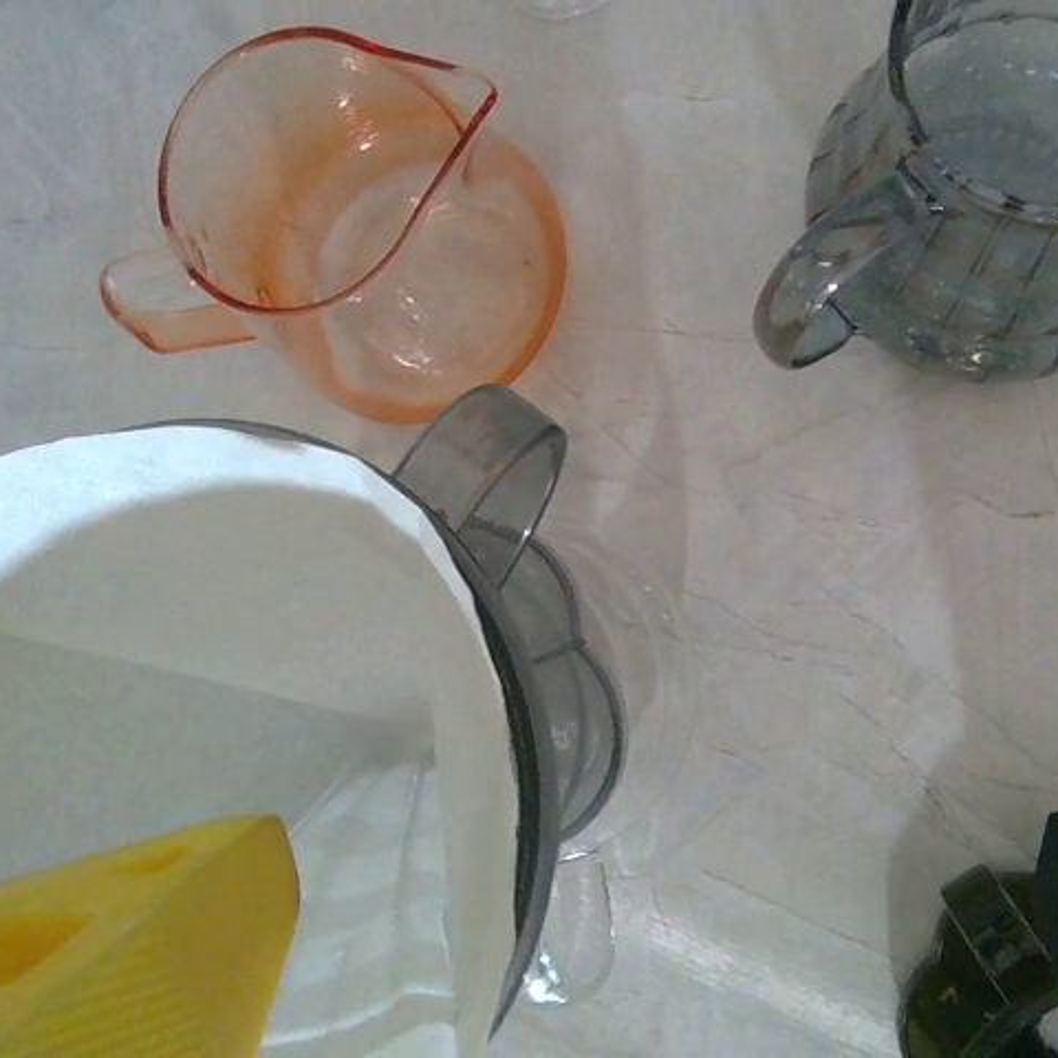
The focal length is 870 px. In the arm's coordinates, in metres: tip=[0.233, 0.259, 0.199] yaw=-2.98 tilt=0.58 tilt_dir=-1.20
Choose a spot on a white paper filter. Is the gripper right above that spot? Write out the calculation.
White paper filter: at (214, 622)
Going straight down, the gripper lands at: (744, 702)
Gap right in the picture ~ -0.069 m
Gap up in the picture ~ 0.026 m
Picture right, in the arm's axes = (cos(yaw), sin(yaw)) = (cos(-2.98), sin(-2.98)) = (-0.987, -0.161)
Picture up, in the arm's axes = (-sin(yaw), cos(yaw)) = (0.161, -0.987)
Move = gap right * picture right + gap up * picture up = -0.069 * (-0.987, -0.161) + 0.026 * (0.161, -0.987) = (0.072, -0.015) m
New position = tip + move = (0.233, 0.259) + (0.072, -0.015) = (0.305, 0.244) m
Distance to move = sqrt(0.072**2 + (-0.015)**2) = 0.074 m
Lined up (within 0.02 m)? 0.074 >= 0.02, so no
